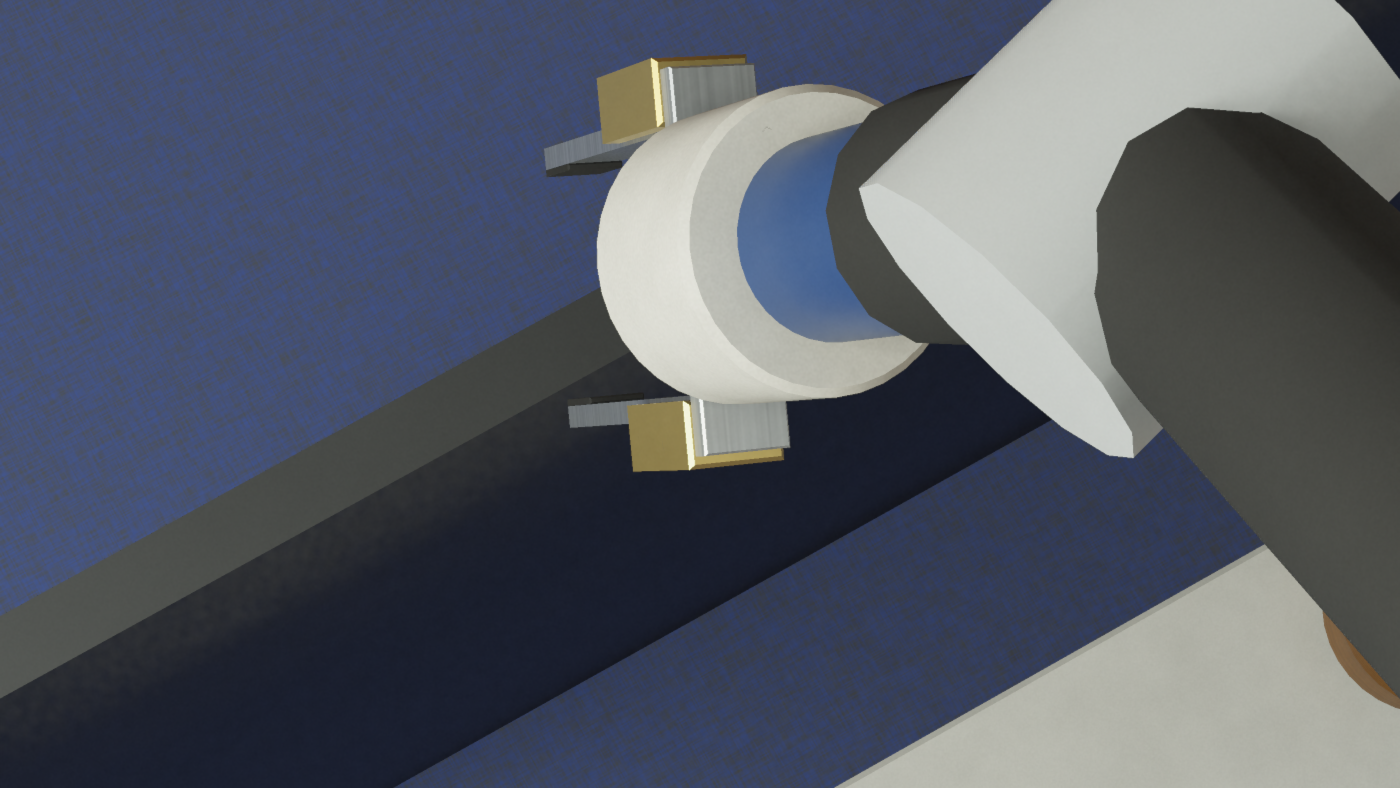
Find the distance between the spot at 980,522 and the camera.
Approximately 1.80 m.
Distance between the spot at 105,230 and the spot at 1345,656 please
Approximately 1.02 m.
Report the point-to-point distance between the spot at 59,715 and the spot at 306,779.
Approximately 0.58 m.
Depth reading at the spot at 59,715?
Approximately 0.87 m.
